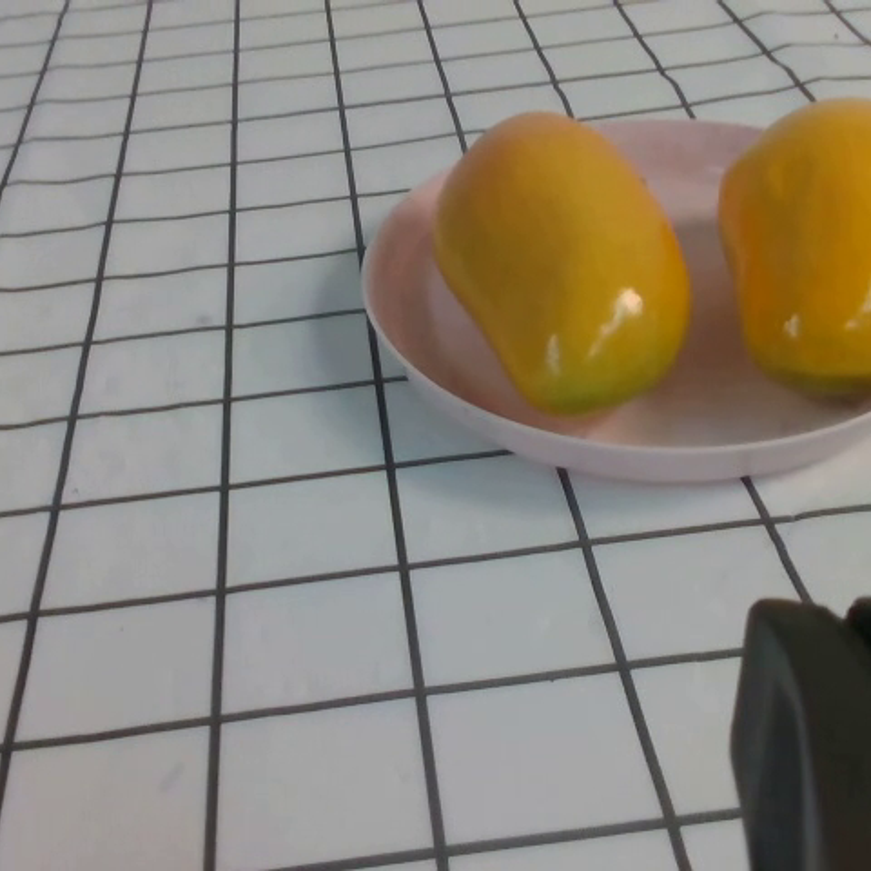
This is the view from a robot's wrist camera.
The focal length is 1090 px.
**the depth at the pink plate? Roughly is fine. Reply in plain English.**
12 in or so.

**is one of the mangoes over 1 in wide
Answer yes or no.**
yes

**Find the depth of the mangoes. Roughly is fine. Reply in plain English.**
12 in.

